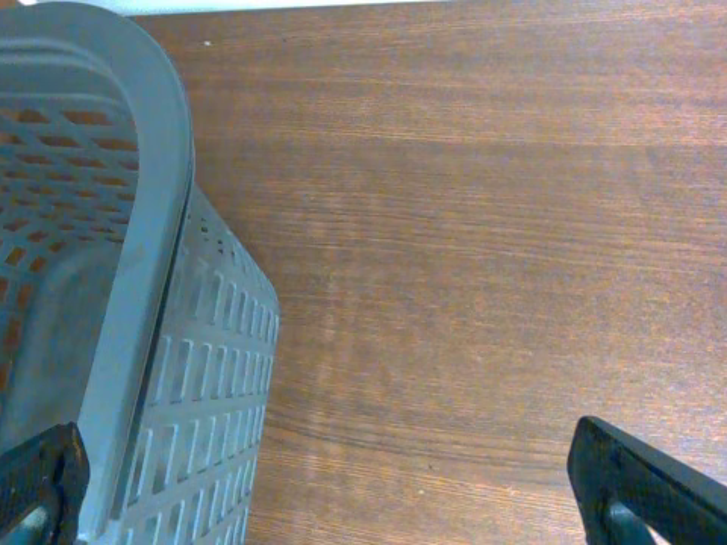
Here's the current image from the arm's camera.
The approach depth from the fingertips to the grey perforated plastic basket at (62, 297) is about 13 in.
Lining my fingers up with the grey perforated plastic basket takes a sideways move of 10 in left.
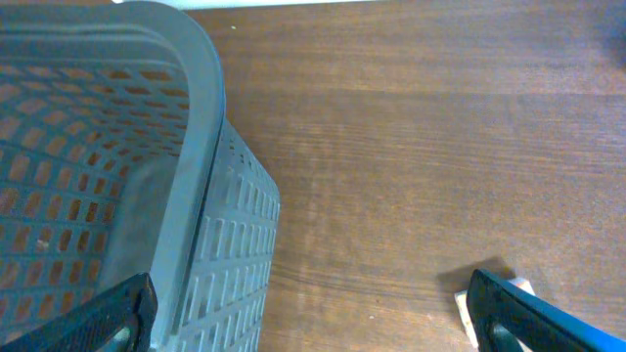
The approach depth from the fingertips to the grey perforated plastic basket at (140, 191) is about 13 in.
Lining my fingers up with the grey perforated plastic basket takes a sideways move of 10 in left.
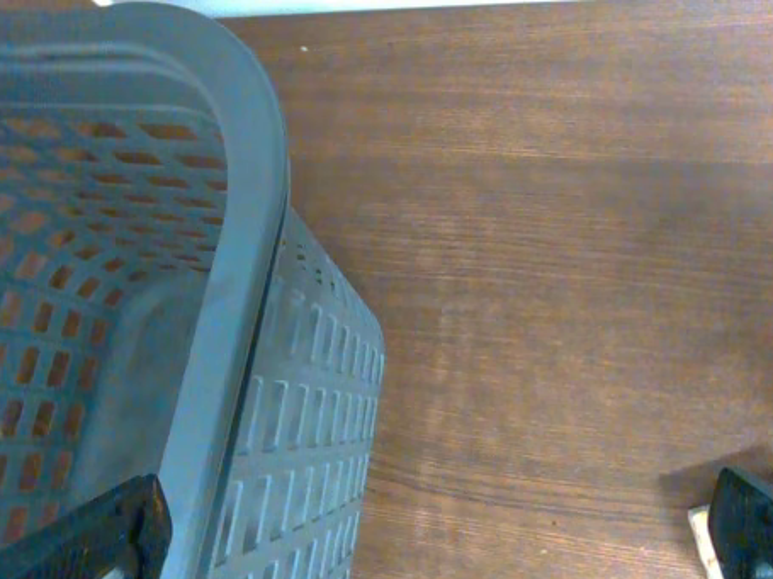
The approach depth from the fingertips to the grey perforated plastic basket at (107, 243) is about 12 in.
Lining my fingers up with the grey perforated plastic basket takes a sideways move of 9 in left.
